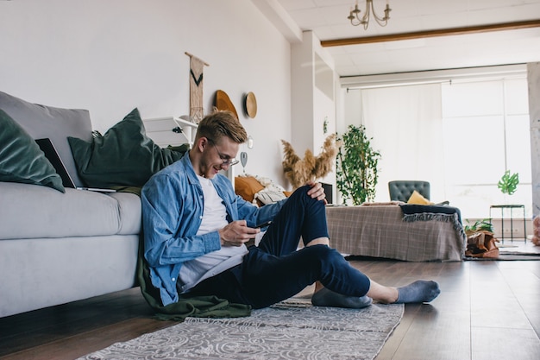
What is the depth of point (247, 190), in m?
5.039
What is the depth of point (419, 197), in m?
7.418
